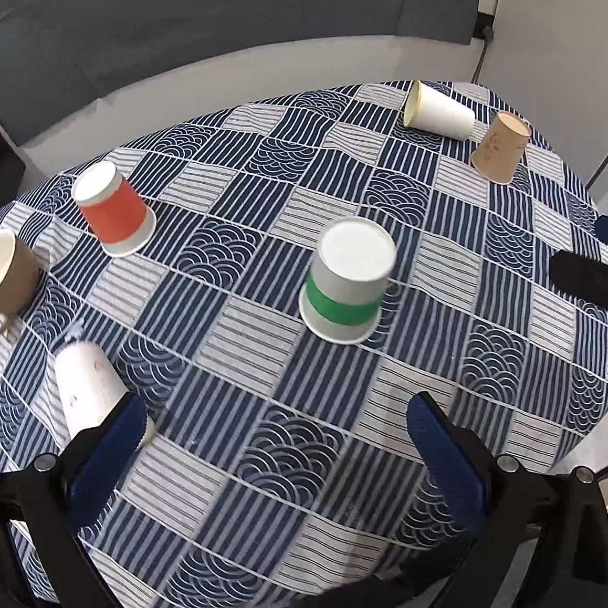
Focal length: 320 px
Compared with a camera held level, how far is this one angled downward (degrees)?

67

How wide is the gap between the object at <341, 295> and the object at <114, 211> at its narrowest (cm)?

17.8

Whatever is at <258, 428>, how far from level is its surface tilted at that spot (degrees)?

0

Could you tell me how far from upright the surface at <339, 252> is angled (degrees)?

89

